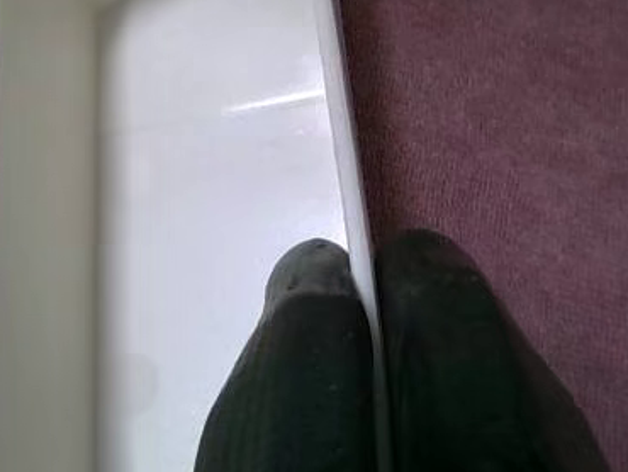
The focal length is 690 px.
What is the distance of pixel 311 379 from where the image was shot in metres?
0.07

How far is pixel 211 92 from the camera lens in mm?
163

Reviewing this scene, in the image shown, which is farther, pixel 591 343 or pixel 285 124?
pixel 285 124

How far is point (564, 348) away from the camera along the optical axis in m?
0.12

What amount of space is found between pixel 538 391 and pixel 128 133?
0.13m

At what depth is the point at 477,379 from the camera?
0.06m

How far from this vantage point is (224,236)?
0.15 m

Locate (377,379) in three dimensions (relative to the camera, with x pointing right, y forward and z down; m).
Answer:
(0.007, 0.074, 0.015)

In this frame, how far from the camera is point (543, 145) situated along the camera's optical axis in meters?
0.14

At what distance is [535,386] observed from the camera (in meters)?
0.06

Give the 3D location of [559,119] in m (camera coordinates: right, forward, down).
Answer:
(0.048, 0.136, -0.023)

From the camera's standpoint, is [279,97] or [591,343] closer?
[591,343]

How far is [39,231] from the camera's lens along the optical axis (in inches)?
5.63

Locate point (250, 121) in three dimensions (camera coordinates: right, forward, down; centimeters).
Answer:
(-1.4, 15.8, -2.6)

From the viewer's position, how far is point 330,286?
8.0 centimetres

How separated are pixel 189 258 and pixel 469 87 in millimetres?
69

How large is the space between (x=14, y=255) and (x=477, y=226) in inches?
3.55

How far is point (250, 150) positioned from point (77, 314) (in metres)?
0.05

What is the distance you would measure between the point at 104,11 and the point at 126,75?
0.02m

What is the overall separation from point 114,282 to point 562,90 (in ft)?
0.33
